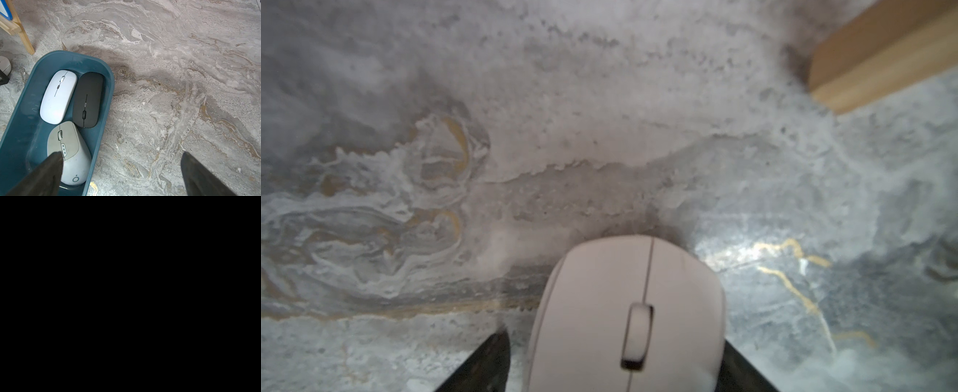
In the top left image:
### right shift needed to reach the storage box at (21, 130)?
No

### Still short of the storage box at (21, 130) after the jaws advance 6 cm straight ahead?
Yes

